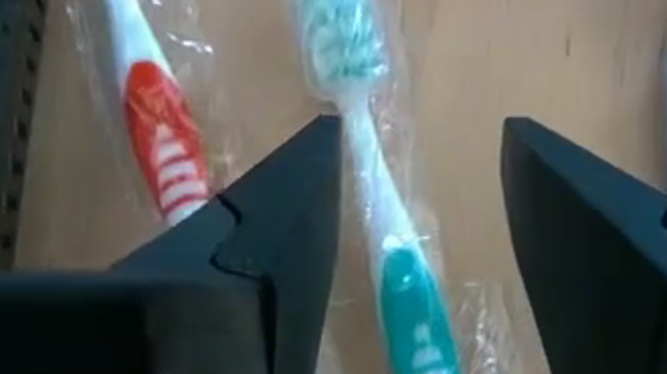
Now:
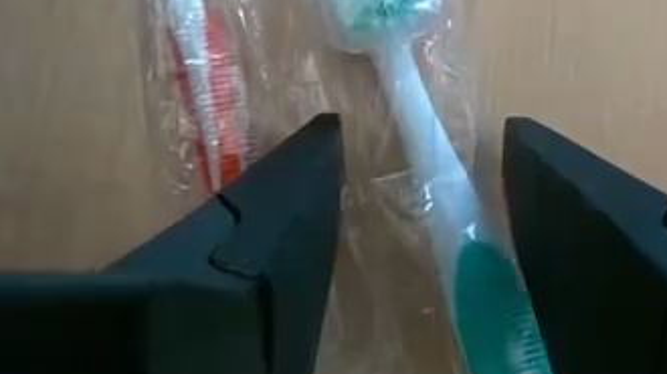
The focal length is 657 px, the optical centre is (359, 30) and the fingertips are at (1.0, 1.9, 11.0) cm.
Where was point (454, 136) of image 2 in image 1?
[393, 171]
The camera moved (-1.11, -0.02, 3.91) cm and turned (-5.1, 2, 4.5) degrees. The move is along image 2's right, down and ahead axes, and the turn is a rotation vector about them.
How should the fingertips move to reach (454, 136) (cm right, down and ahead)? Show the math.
Match in image 1: (393, 171)
Lens distortion: small
Corrected for the turn = (393, 171) rotated by (5.1, -2, -4.5) degrees = (378, 109)
Disparity in x = 378 - 454 = -76 px
Pixels from centre = 378 - 359 = 19 px
Depth = (focal length * move right - pixels from centre * move ahead) / disparity = (657 * (-1.11) - 19 * 3.91) / (-76) = (-729.27 - 74.29) / (-76) = -803.56 / (-76) = 10.6 cm
Right of the camera = (x - centre x) * depth / focal length = (454 - 359) * 10.6 / 657 = 1.5 cm
Down from the camera = (y - centre y) * depth / focal length = (136 - 30) * 10.6 / 657 = 1.7 cm
From the fingertips = (right, down, depth) - fingertips = (1.5, 1.7, 10.6) - (1.0, 1.9, 11.0) = (0.5, -0.2, -0.4) cm
Between the fingers? yes
